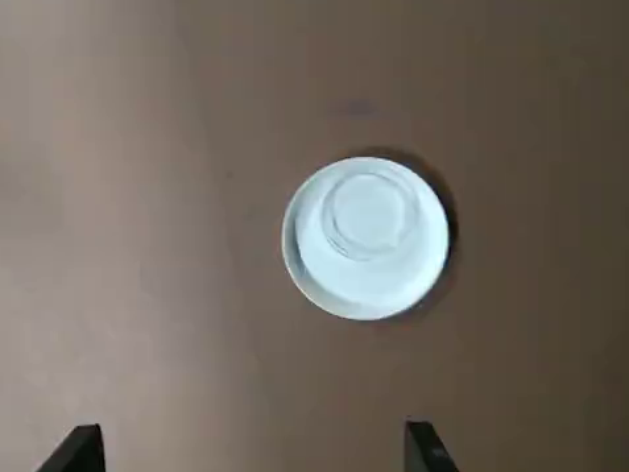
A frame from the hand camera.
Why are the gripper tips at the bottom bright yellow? They aren't yellow; the gripper tips are black.
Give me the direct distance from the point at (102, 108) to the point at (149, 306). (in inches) Around 9 inches
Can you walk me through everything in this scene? A round white dish or lid with a raised ring inside it sits on a plain brown surface, casting a shadow to its right. The surface is lighter on the left and darker on the right. Two dark gripper tips poke in at the bottom edge.
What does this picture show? It shows a view over a brown surface with a single round white dish-like object on it, and two dark gripper tips at the bottom.
